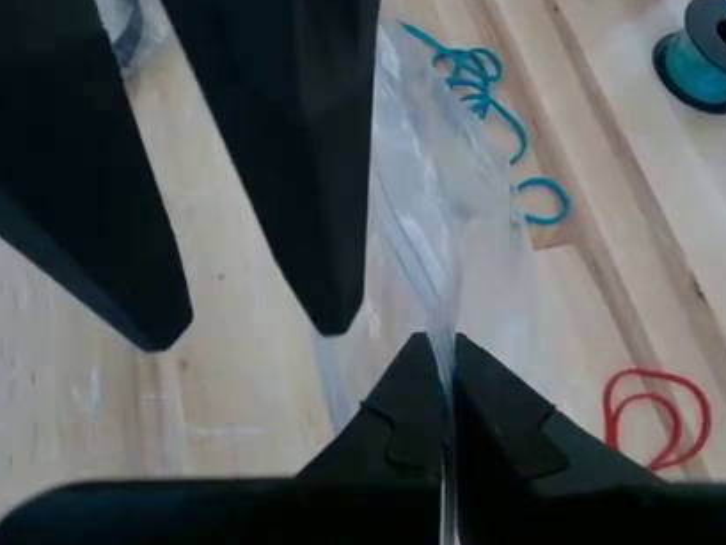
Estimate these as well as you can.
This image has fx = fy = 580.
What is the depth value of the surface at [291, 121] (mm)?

Around 63 millimeters.

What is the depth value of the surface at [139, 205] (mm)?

Around 97 millimeters.

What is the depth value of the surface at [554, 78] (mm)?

Around 341 millimeters.

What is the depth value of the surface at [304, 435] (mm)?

Around 239 millimeters.

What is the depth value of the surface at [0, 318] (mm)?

Around 240 millimeters.

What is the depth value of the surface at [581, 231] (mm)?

Around 299 millimeters.

